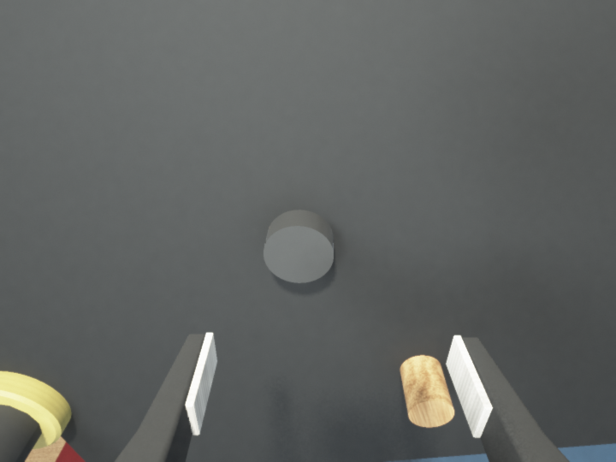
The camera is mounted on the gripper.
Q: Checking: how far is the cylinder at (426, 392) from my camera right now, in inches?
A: 11.2 in.
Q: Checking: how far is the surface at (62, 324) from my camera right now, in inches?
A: 12.1 in.
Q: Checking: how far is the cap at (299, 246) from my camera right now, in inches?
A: 9.3 in.
